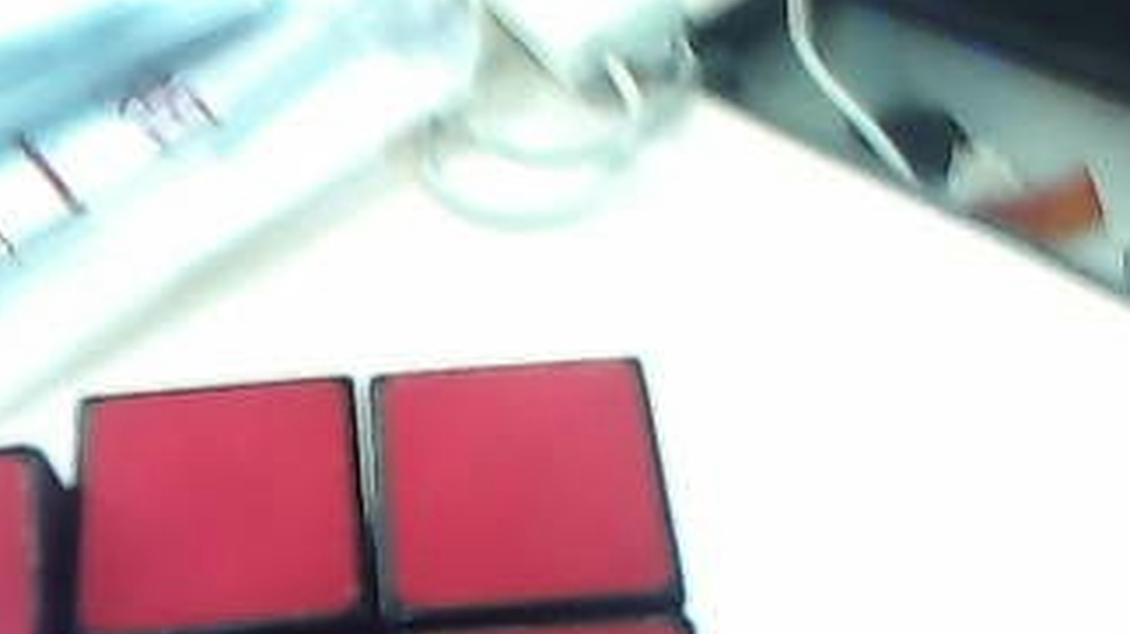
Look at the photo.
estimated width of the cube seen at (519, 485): 18 millimetres
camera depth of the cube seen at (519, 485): 98 millimetres
